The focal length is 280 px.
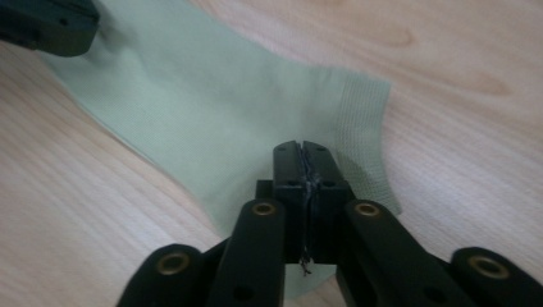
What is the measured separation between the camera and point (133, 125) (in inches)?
5.02

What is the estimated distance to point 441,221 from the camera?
0.398 feet

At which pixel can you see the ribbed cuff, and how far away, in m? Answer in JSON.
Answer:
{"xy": [368, 128], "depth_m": 0.110}

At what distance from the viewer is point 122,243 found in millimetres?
128

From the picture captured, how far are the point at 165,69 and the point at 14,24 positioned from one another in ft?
0.185

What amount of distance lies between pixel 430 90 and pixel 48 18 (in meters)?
0.171

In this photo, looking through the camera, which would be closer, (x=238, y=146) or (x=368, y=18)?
(x=238, y=146)

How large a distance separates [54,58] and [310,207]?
163 millimetres

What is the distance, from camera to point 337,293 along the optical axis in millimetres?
97

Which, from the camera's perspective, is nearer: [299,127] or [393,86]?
[299,127]

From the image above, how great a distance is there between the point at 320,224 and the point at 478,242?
3.44 inches

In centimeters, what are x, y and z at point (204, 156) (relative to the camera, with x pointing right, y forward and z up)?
(-2.8, 11.6, -0.1)

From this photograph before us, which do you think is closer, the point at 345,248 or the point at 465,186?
the point at 345,248

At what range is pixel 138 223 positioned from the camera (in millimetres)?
129

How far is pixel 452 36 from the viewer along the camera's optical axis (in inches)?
5.52

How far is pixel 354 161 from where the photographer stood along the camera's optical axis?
0.105m

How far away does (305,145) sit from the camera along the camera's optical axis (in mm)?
102

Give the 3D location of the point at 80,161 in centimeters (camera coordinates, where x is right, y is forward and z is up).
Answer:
(-9.5, 13.8, -0.4)
